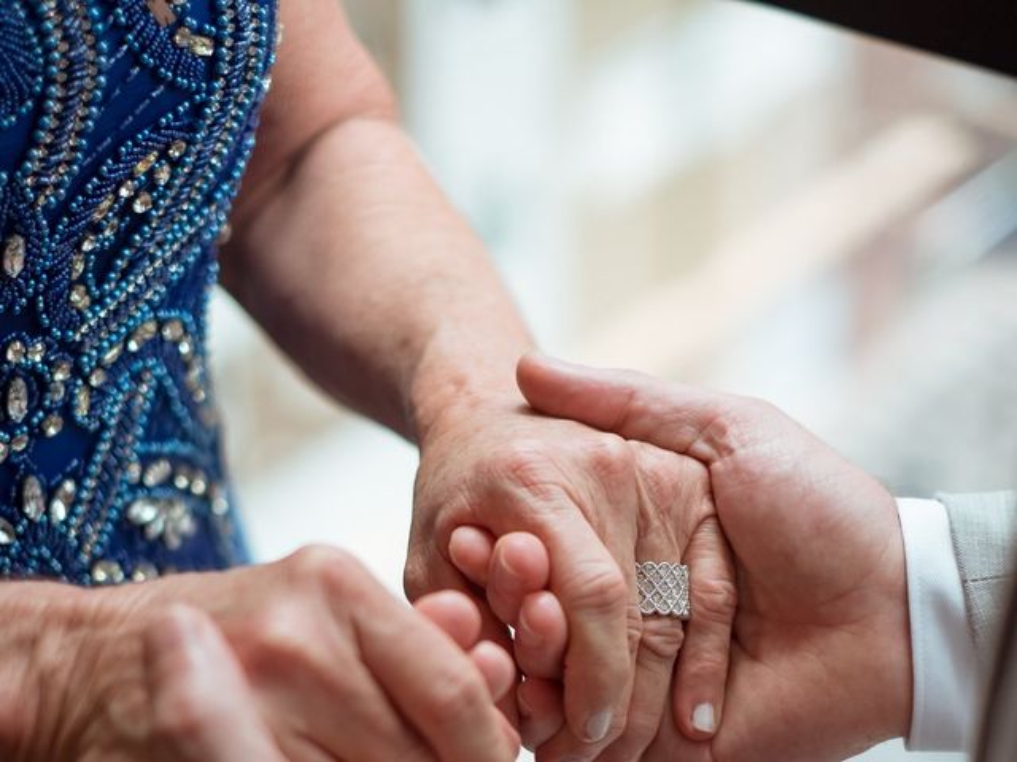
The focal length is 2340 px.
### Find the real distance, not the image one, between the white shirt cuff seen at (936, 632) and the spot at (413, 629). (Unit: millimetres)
208

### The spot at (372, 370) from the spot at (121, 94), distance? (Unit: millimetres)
157

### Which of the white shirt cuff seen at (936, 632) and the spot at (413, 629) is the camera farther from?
white shirt cuff seen at (936, 632)

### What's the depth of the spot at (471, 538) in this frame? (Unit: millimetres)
718

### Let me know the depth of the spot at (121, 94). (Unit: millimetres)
679

